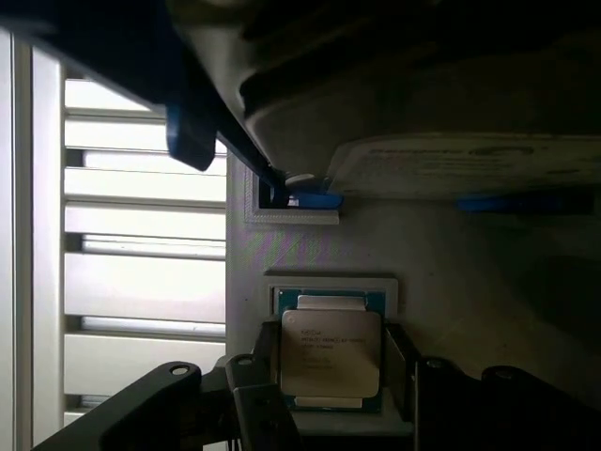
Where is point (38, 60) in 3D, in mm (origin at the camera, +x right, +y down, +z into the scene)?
(-121, -78, 169)

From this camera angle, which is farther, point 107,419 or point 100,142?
point 100,142

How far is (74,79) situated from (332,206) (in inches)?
5.26

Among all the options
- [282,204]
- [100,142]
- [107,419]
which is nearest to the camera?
[107,419]

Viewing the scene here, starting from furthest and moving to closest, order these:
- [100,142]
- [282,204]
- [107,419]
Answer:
[100,142], [282,204], [107,419]

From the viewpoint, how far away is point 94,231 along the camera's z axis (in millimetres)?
174

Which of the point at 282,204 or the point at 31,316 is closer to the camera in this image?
the point at 282,204

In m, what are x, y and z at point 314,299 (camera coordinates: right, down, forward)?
(0.006, 0.029, 0.156)

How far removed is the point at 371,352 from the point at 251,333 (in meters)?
0.055

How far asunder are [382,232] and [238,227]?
2.51 inches

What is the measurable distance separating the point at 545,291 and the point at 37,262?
0.774 feet

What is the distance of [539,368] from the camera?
16.5 cm

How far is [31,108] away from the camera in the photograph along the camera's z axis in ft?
0.564

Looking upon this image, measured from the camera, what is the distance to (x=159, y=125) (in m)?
0.170

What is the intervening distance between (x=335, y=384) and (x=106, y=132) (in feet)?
0.497

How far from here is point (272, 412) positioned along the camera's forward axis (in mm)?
77

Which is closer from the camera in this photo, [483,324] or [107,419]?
[107,419]

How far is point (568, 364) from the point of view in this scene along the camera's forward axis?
0.164 meters

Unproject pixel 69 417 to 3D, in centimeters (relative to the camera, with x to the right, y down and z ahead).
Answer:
(-11.3, 9.2, 18.0)

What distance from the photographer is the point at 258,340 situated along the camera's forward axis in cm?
12.9

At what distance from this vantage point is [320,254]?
16.4 cm

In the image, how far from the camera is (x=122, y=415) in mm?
76

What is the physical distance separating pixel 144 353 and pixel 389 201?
0.446 ft
